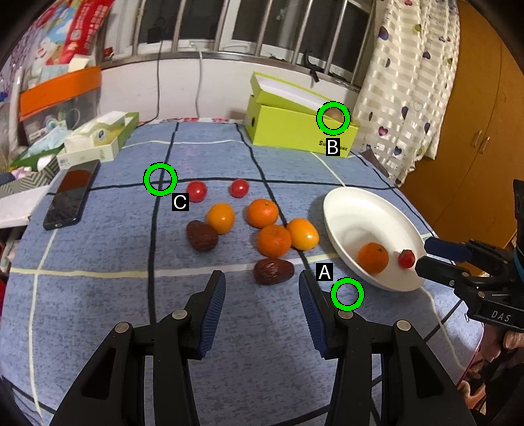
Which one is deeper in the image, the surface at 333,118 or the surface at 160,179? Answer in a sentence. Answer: Of the two, the surface at 160,179 and the surface at 333,118, the farther is the surface at 333,118.
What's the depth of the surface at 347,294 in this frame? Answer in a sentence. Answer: From the viewpoint of this photo, the surface at 347,294 is 0.197 m away.
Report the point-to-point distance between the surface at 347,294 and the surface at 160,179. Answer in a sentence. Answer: The surface at 160,179 lies at a distance from the surface at 347,294 of about 0.297 m.
